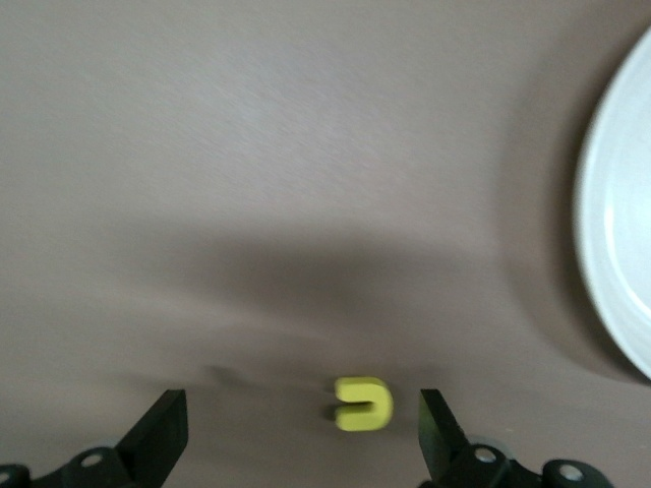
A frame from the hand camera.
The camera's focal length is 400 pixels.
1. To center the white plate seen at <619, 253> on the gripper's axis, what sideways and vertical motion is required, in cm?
Right by 14.2 centimetres / up by 5.9 centimetres
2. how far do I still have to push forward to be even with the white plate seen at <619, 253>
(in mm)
18 millimetres
